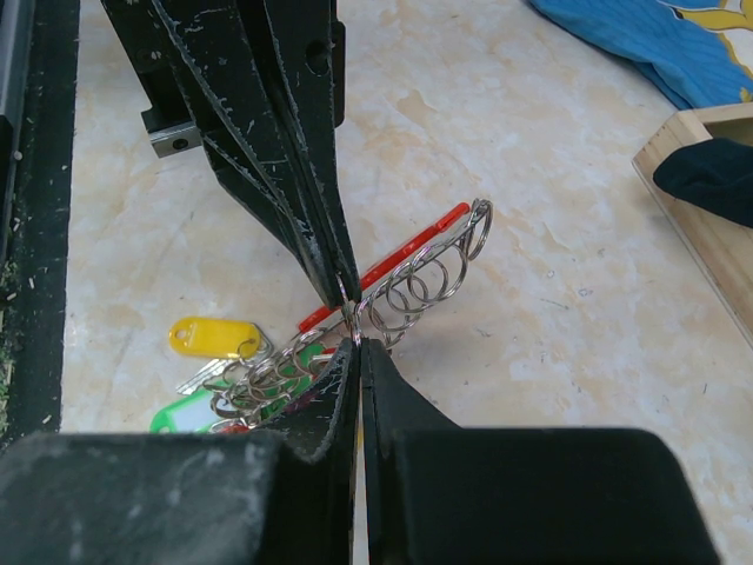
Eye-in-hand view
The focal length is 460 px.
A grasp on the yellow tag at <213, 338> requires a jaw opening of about 20 millimetres.
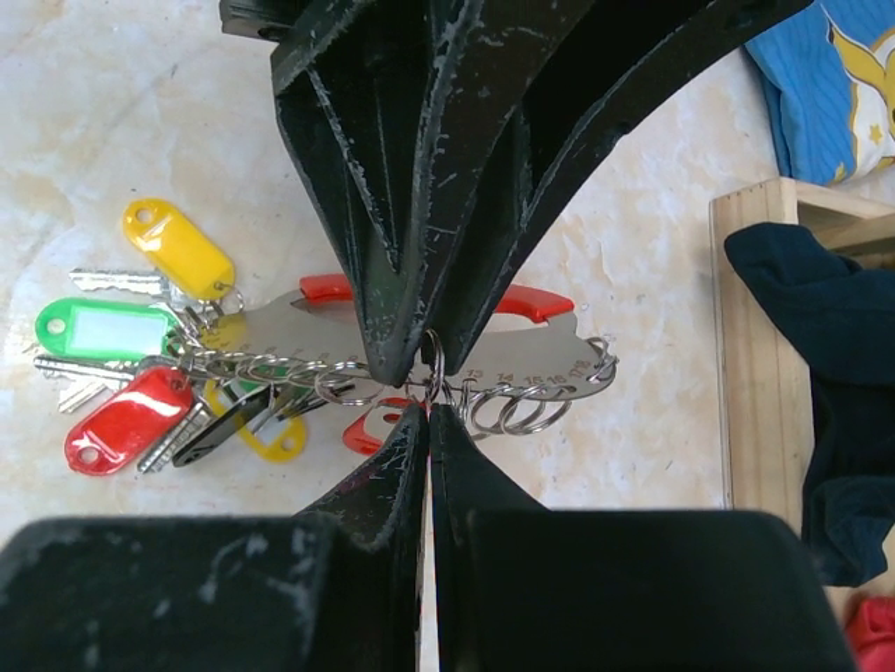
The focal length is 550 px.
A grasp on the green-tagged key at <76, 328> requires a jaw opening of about 22 millimetres.
